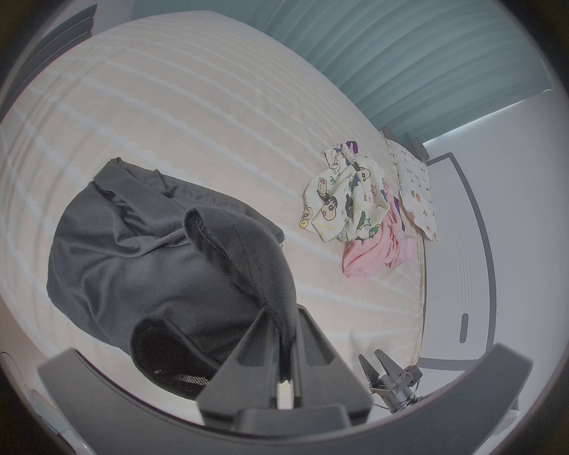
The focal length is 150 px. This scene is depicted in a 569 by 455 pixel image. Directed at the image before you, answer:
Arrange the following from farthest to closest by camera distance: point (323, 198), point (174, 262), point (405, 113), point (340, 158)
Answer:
1. point (405, 113)
2. point (340, 158)
3. point (323, 198)
4. point (174, 262)

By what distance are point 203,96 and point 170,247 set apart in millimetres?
289

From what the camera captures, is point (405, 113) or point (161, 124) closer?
point (161, 124)

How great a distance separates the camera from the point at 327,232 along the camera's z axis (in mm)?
283

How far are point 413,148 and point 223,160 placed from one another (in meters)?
1.639

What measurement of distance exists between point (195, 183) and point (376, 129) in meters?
1.238

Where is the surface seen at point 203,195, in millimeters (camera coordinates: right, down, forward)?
(-105, -43, 185)

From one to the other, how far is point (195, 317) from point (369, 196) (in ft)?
1.254

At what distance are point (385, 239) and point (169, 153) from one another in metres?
0.450

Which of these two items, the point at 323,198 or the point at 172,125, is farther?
the point at 323,198

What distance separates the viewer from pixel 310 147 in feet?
1.151

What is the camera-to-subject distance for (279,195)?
0.265 metres

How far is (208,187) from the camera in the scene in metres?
0.199

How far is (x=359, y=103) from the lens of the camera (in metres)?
1.024

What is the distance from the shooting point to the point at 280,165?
284mm

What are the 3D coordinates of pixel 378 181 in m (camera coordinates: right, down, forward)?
(0.211, -0.103, 0.304)

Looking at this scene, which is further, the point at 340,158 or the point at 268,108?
the point at 340,158

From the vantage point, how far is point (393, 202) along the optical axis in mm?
425

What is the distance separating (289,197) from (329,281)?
0.591 ft

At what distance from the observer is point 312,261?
0.272 metres

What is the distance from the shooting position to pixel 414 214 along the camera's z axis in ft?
2.218

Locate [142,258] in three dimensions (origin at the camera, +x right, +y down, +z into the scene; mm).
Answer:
(-148, 32, 125)

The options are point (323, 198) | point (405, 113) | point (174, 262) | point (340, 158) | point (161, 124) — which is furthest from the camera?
point (405, 113)
